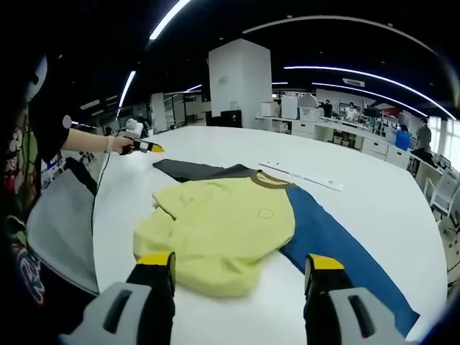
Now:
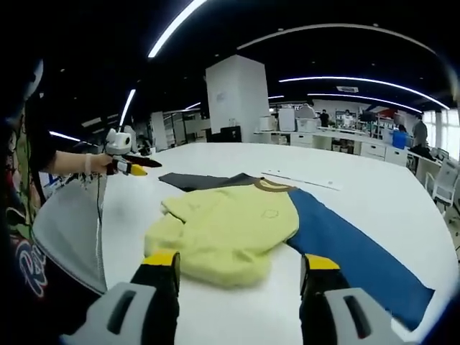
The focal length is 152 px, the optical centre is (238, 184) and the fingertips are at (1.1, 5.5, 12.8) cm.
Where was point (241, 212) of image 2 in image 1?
[234, 210]
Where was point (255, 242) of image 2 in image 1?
[248, 247]
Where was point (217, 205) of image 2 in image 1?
[210, 200]
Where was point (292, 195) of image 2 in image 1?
[289, 194]
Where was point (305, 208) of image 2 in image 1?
[303, 209]
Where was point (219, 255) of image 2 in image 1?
[208, 262]
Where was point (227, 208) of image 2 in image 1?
[221, 203]
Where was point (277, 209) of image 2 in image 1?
[273, 209]
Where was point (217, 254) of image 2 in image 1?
[206, 260]
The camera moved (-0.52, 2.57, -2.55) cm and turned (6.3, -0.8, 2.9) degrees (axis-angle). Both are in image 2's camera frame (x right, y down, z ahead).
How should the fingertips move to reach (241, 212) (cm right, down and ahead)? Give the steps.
In image 1: (234, 210)
Lens distortion: small
Corrected for the turn = (234, 210) rotated by (-6.3, 0.8, -2.9) degrees = (238, 228)
Parallax in y = 228 - 212 = 16 px
Pixels from centre = 228 - 184 = 44 px
Depth = (focal length · move down - pixels from centre · move ahead) / parallax = (152 · 2.57 - 44 · (-2.55)) / 16 = (390.64 - (-112.2)) / 16 = 502.84 / 16 = 31.4 cm
Right of the camera ≈ 0.5 cm
Down from the camera ≈ 5.9 cm
Offset = (right, down, depth) - fingertips = (0.5, 5.9, 31.4) - (1.1, 5.5, 12.8) = (-0.6, 0.4, 18.6) cm
Would closing now pinch that exact spot? no
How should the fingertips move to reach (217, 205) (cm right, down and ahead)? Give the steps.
In image 1: (210, 200)
Lens distortion: too large to triangulate
Depth by eye ≈ 35.0 cm
Right of the camera ≈ -5.0 cm
Down from the camera ≈ 5.1 cm
Offset = (right, down, depth) - fingertips = (-5.0, 5.1, 35.0) - (1.1, 5.5, 12.8) = (-6.1, -0.4, 22.2) cm
Would closing now pinch that exact spot? no
